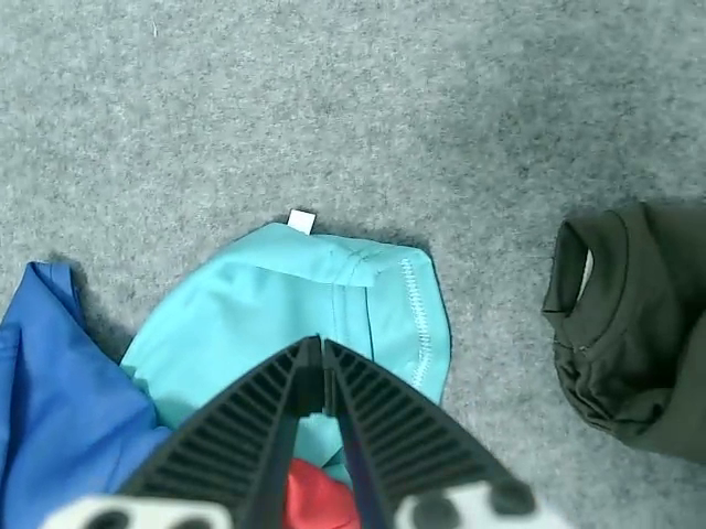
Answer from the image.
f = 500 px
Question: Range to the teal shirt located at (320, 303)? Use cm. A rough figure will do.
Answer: It's about 24 centimetres away.

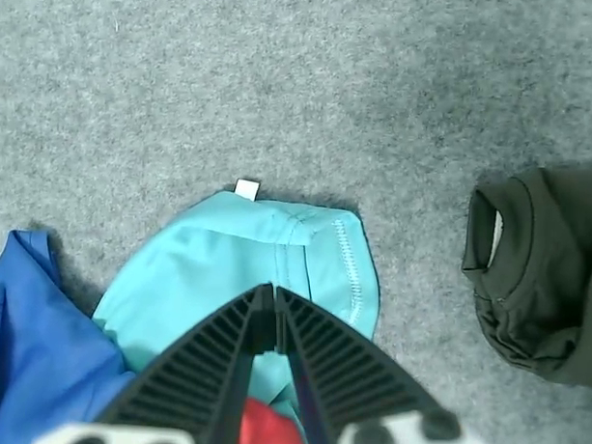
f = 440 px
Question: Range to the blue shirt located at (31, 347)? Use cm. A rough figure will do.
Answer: It's about 25 centimetres away.

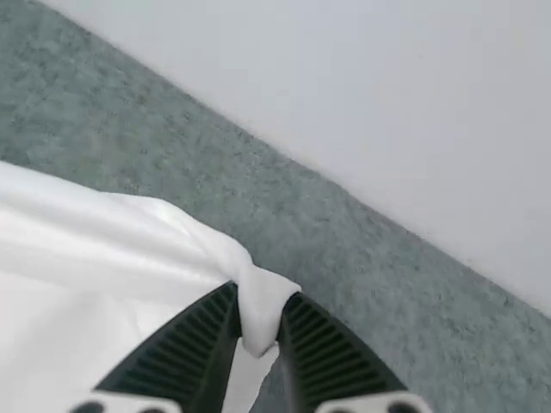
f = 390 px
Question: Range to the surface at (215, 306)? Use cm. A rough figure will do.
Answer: It's about 11 centimetres away.

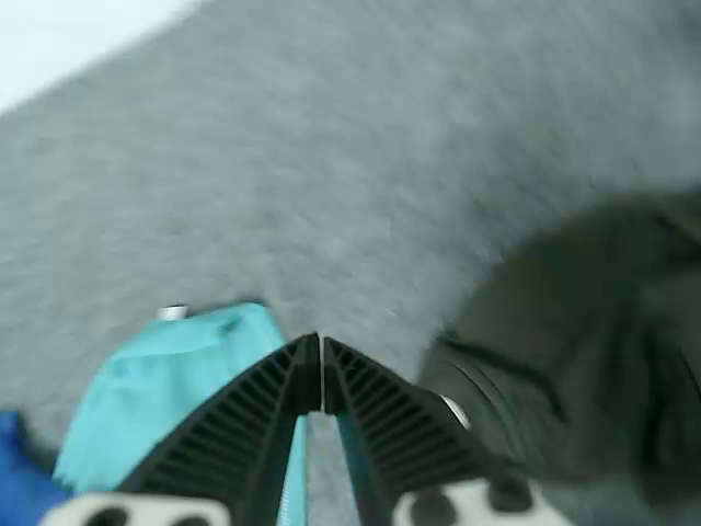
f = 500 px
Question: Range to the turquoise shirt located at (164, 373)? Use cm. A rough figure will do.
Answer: It's about 29 centimetres away.

